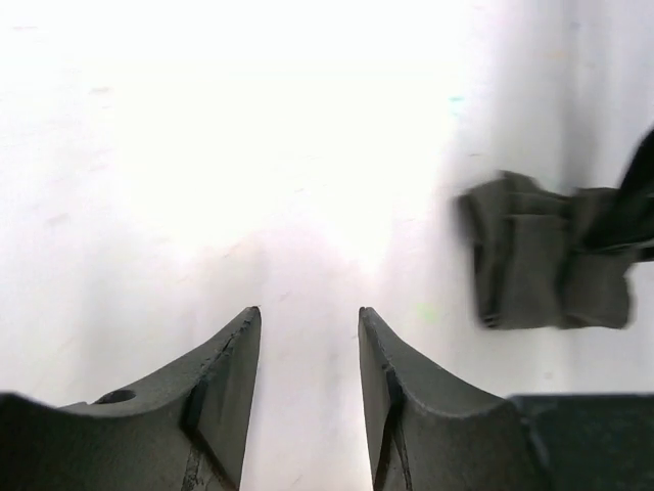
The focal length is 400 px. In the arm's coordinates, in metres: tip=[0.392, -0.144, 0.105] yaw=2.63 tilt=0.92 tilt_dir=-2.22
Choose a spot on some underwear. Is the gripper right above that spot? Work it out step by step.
Underwear: at (542, 268)
Spot straight below the gripper: (290, 299)
Gap right in the image ~ 0.163 m
Gap up in the image ~ 0.019 m
Image right, in the arm's axes = (cos(yaw), sin(yaw)) = (cos(2.63), sin(2.63)) = (-0.872, 0.490)
Image up, in the arm's axes = (-sin(yaw), cos(yaw)) = (-0.490, -0.872)
Move = gap right * image right + gap up * image up = 0.163 * (-0.872, 0.490) + 0.019 * (-0.490, -0.872) = (-0.151, 0.063) m
Goal = tip + move = (0.392, -0.144) + (-0.151, 0.063) = (0.241, -0.081) m
Distance to move = sqrt((-0.151)**2 + 0.063**2) = 0.164 m
Lined up (within 0.02 m)? 0.164 >= 0.02, so no
